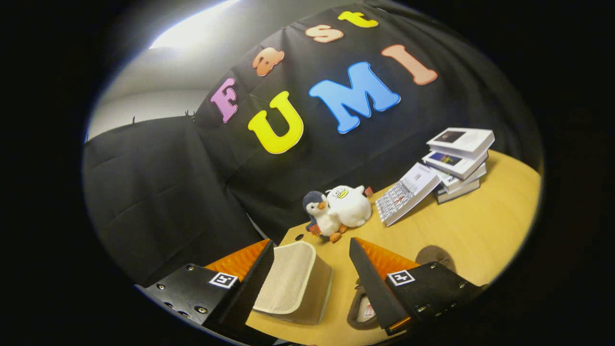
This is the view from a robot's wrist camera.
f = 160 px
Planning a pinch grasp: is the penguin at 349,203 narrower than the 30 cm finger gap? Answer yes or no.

yes

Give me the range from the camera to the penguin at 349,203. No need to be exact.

23 in

